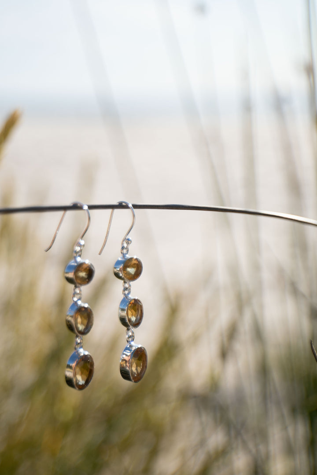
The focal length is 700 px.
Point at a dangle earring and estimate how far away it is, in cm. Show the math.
Pixel: (78, 312)
Endpoints: (76, 202), (81, 388)
Size in pixels = √((81 - 76)² + (388 - 202)²) = 186 px
Real size ≈ 4.3 cm
Distance from the camera = focal length × real size / size in pixels = 700 × 4.3 / 186 = 16.2 cm
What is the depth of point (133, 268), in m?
0.17
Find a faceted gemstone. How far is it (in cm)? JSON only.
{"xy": [138, 364], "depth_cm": 17.0}
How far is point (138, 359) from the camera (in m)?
0.17
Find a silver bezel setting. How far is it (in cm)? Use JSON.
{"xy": [73, 367], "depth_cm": 16.2}
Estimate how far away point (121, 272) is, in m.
0.17
